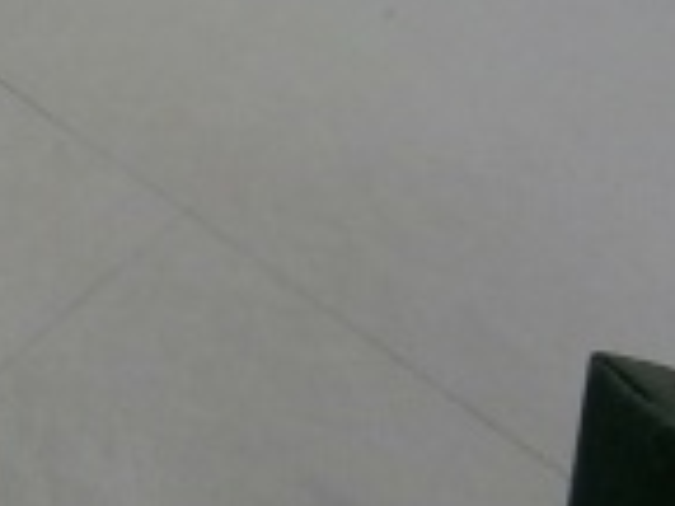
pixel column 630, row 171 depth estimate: 0.182 m
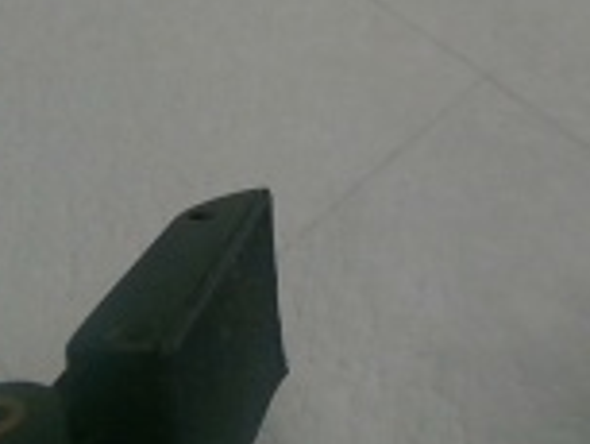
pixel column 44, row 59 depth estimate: 0.177 m
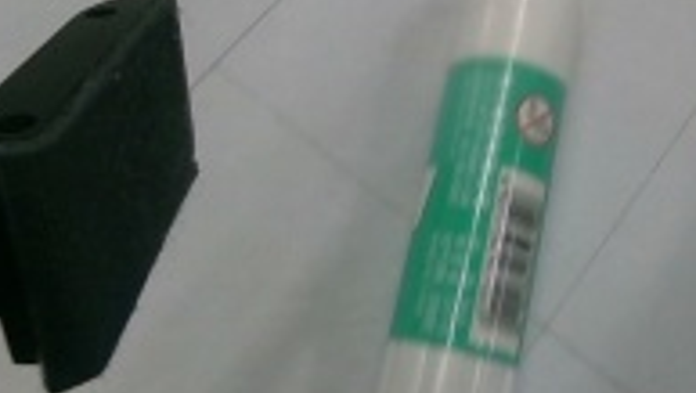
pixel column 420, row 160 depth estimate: 0.171 m
